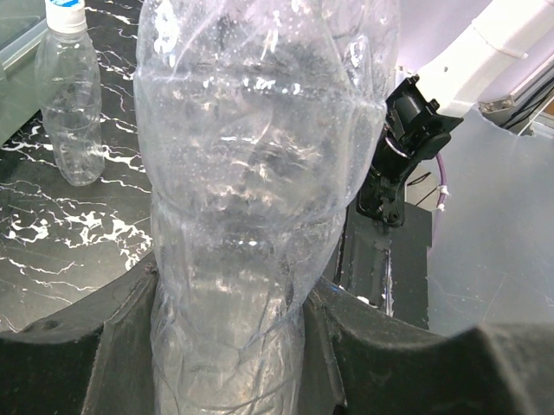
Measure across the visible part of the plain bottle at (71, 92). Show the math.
Real size ≈ 5.6 cm
Edges: (38, 94), (100, 91)
Apparent size = √((100 − 38)² + (94 − 91)²) = 62 px
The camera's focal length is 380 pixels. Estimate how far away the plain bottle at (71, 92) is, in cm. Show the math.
Distance = focal length × real size / apparent size = 380 × 5.6 / 62 = 34.3 cm
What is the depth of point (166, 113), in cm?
7.3
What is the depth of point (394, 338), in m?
0.063
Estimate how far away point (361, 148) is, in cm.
7.9
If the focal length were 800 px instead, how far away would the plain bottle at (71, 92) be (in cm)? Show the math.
Distance = focal length × real size / apparent size = 800 × 5.6 / 62 = 72.3 cm
